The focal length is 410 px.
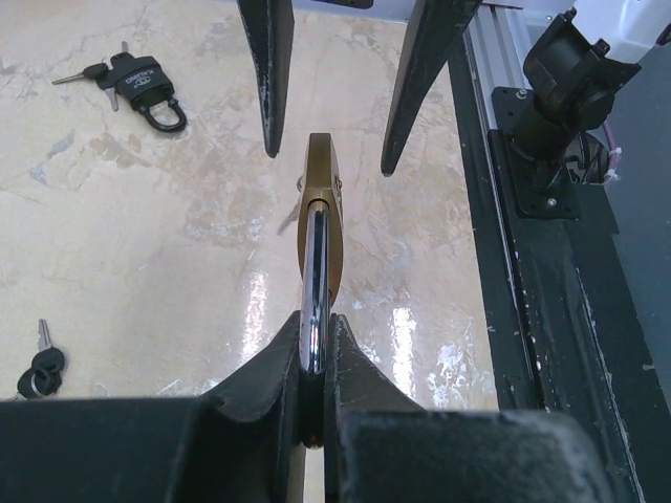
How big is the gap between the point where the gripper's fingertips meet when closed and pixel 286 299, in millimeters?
232

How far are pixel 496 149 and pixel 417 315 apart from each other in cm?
23.8

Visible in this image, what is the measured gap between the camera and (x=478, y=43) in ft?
1.92

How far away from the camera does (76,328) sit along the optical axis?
0.34 meters

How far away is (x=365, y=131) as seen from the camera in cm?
48.5

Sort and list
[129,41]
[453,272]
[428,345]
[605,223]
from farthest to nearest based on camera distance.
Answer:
[129,41], [605,223], [453,272], [428,345]

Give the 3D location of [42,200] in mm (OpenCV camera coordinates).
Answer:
(-294, -53, 396)

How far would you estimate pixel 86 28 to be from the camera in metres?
0.52

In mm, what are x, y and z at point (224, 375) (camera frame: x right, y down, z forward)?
(-97, 100, 338)

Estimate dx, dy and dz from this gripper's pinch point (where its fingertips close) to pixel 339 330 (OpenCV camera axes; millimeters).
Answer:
(7, -2, -27)

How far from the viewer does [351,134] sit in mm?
480

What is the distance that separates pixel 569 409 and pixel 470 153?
293mm

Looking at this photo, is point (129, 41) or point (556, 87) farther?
point (129, 41)

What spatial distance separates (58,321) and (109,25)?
1.326 ft

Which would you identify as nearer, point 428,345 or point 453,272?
point 428,345

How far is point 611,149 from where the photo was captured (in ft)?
1.63

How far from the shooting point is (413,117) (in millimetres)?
171

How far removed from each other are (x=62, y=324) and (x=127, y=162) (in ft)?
0.58

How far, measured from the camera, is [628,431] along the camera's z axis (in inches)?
13.50

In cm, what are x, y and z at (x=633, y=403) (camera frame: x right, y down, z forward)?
(25.6, 13.1, 35.4)

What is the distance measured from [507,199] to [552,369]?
0.18 metres

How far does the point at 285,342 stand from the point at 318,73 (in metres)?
0.49

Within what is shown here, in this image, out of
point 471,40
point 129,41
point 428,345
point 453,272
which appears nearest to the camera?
point 428,345

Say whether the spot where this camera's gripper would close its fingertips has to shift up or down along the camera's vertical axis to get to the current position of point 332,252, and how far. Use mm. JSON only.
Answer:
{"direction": "up", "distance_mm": 25}

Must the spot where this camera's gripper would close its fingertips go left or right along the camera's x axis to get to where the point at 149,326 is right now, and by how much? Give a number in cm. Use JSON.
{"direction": "left", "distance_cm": 15.8}

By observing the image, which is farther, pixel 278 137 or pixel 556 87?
pixel 556 87

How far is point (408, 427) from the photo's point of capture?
0.03m
